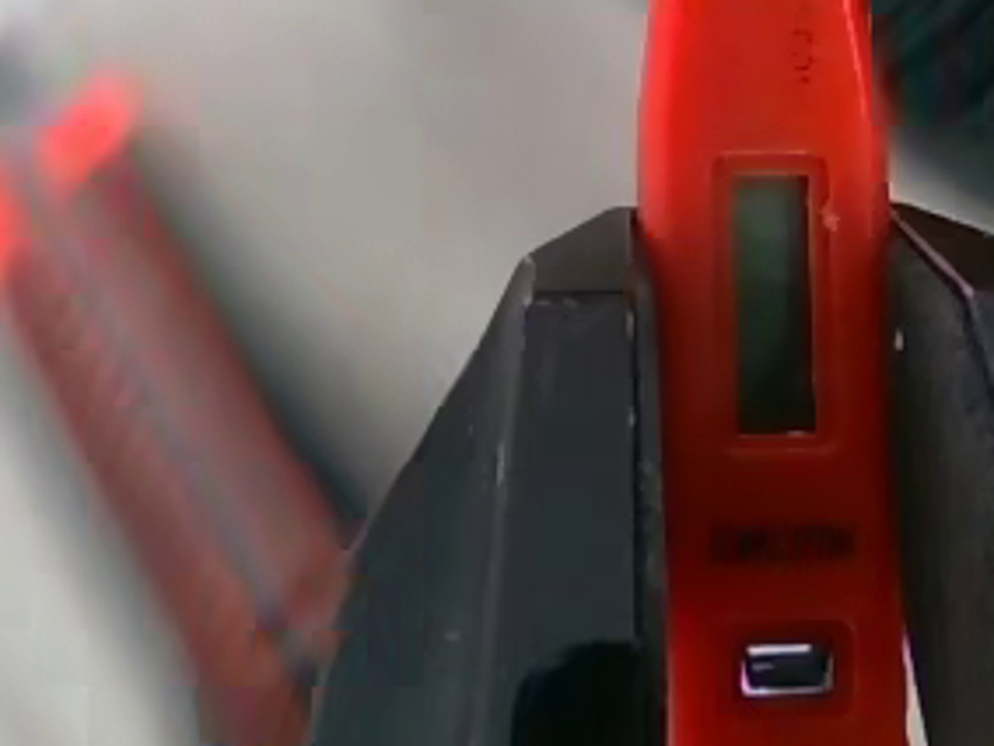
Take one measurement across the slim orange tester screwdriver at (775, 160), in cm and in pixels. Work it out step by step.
True size: about 1.6 cm
Edges: (639, 165), (883, 157)
Apparent size = sqrt((883 - 639)^2 + (165 - 157)^2) = 244 px
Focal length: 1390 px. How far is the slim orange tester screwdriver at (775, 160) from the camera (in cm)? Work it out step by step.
Depth = focal length * true size / apparent size = 1390 * 1.6 / 244 = 9.1 cm
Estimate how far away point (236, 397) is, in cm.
17.4
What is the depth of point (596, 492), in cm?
6.5
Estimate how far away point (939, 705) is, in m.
0.077
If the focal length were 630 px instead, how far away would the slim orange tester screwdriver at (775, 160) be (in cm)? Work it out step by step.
Depth = focal length * true size / apparent size = 630 * 1.6 / 244 = 4.1 cm
